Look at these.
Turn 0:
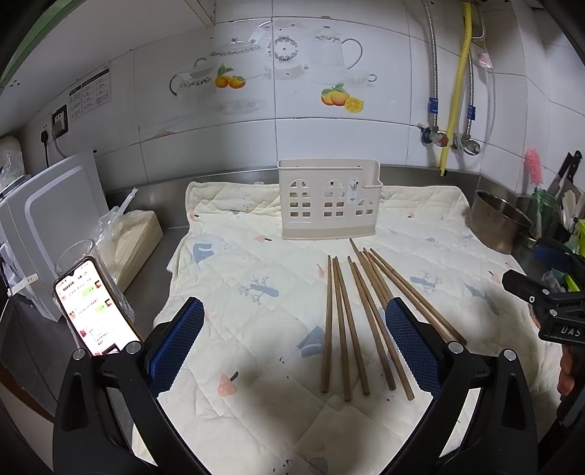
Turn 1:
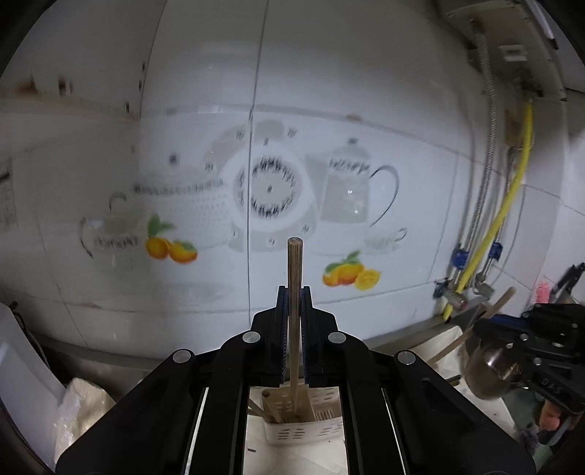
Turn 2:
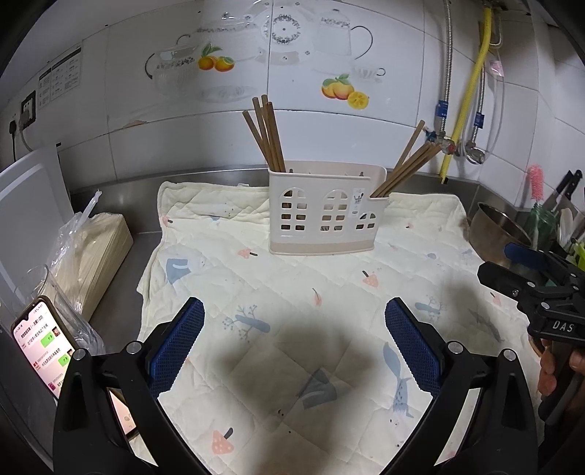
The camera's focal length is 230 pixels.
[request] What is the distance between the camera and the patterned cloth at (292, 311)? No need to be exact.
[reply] 281 millimeters from the camera.
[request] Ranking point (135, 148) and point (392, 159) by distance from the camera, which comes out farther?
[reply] Point (392, 159) is the farther one.
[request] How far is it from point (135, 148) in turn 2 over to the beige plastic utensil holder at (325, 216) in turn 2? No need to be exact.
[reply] The distance is about 386 millimeters.
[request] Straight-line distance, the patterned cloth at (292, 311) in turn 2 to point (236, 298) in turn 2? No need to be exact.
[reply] About 77 millimeters.
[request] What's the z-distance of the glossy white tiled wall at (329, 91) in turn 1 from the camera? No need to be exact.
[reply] Around 213 millimeters.
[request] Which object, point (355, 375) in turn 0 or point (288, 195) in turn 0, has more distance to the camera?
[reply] My answer is point (288, 195) in turn 0.
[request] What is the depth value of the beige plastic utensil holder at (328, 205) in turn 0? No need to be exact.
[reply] I'd say 398 millimeters.
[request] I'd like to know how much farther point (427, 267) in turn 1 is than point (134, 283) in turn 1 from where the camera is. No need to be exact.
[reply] 126 millimeters more distance.
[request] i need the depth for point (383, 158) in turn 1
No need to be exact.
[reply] The camera is 259 millimeters from point (383, 158) in turn 1.
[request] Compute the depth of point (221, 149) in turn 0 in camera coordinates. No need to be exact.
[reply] Its depth is about 456 millimeters.
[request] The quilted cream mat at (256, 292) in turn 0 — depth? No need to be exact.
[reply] Roughly 318 millimeters from the viewpoint.
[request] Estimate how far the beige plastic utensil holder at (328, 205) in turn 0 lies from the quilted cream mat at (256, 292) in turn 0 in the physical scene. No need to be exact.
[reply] Close to 197 millimeters.
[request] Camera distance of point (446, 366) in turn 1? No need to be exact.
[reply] Estimated at 338 millimeters.
